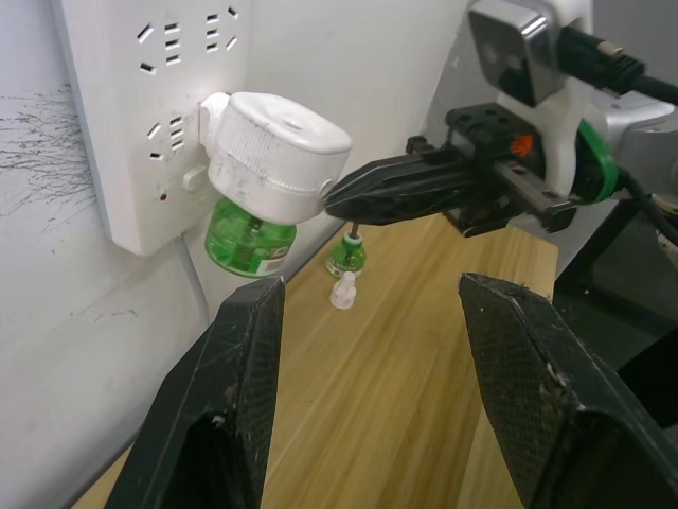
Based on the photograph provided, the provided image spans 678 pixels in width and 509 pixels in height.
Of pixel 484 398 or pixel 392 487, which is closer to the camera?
pixel 484 398

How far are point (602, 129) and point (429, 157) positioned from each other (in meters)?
0.092

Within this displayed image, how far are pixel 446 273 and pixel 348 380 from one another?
21.1 centimetres

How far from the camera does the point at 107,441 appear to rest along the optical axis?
29.4 centimetres

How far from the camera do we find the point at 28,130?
0.163 metres

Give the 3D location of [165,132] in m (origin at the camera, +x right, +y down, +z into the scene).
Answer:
(-0.074, -0.052, 0.182)

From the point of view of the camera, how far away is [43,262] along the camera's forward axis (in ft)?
0.639

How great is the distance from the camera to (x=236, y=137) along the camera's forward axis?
170 millimetres

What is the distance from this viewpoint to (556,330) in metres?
0.069

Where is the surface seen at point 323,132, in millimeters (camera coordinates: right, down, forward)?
(-5, -53, 187)

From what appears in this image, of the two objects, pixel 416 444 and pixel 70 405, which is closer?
pixel 70 405

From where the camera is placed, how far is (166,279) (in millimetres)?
278

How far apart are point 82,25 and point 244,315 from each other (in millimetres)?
126

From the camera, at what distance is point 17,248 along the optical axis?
181mm

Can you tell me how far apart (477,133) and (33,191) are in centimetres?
19.7

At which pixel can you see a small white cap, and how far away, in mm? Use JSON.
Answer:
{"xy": [341, 291], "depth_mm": 437}

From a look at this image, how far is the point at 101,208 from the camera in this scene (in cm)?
19.8

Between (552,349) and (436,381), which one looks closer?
(552,349)
